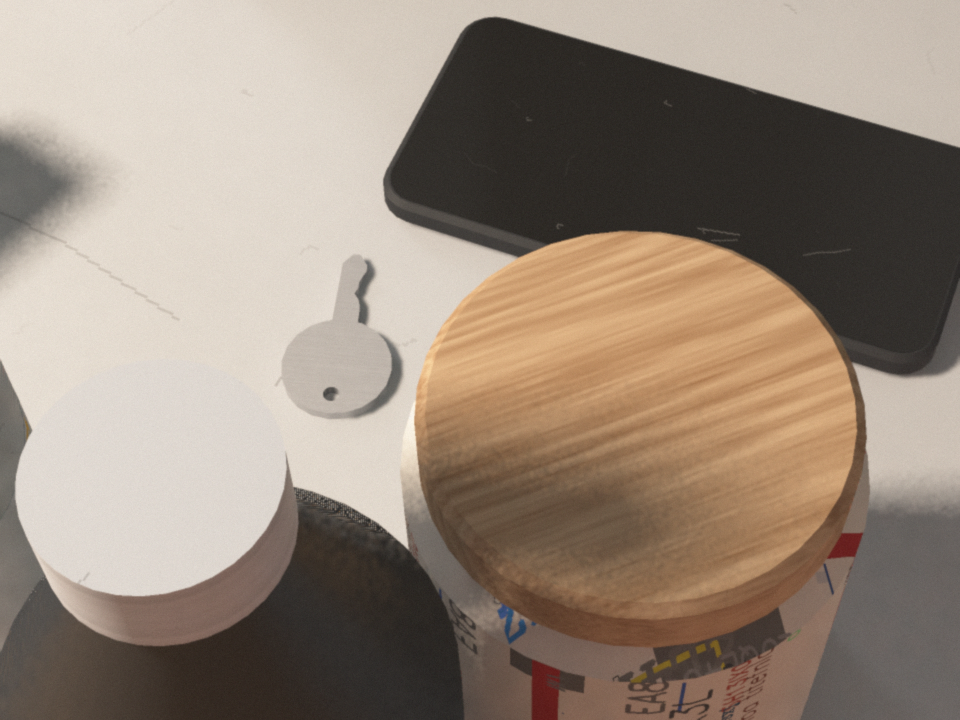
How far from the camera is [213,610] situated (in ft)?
0.670

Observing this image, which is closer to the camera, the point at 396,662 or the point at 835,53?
the point at 396,662

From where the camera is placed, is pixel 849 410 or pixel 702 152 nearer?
pixel 849 410

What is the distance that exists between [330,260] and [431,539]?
0.160 m

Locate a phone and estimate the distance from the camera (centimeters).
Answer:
[690, 168], 47.3 centimeters

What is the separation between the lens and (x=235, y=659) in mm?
218

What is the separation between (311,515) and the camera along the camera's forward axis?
23.8 centimetres

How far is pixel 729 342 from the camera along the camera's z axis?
12.72 inches

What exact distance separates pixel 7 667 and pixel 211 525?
6.3 centimetres

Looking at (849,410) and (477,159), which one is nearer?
(849,410)

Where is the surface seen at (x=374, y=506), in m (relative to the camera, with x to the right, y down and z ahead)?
(-0.025, 0.034, 0.431)

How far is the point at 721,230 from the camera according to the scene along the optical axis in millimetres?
462

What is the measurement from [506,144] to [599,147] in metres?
0.024

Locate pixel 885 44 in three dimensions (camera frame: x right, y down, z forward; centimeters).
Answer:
(11.1, -8.6, 50.5)

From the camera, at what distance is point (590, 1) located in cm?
51.5

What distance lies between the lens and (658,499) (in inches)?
12.07

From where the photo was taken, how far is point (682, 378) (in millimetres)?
319

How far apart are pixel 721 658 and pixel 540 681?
3.2 cm
